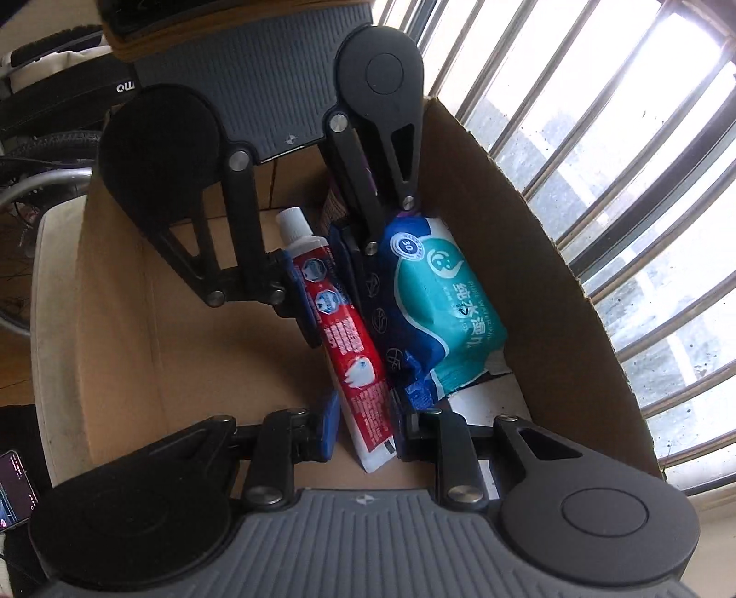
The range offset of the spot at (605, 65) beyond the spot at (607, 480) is 108 mm.
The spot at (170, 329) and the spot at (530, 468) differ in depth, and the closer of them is the spot at (530, 468).
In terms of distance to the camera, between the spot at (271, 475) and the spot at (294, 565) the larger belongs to the spot at (271, 475).
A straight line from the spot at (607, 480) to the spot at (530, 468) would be 18 mm long.
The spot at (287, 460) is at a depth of 68 mm.
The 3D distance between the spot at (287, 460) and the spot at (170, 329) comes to 148 mm.
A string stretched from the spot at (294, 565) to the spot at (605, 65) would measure 321 mm.
